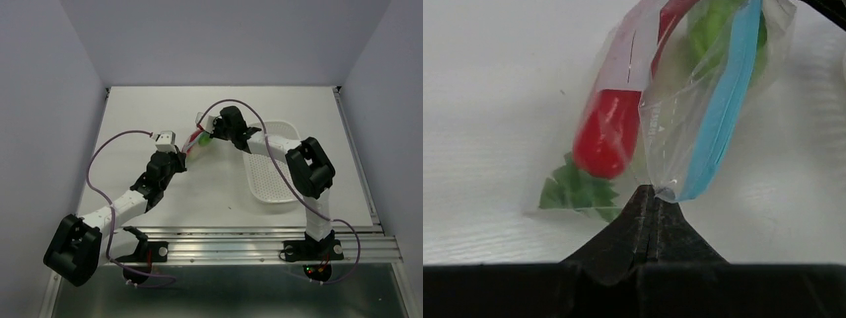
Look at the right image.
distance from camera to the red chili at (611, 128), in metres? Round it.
About 0.17 m.
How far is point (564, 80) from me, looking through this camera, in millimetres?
About 284 mm.
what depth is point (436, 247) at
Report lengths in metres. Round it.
About 0.23 m.
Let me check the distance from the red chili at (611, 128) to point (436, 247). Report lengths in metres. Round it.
About 0.14 m.
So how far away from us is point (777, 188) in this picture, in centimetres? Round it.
About 29 cm.
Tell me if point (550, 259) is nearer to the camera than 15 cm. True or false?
False.
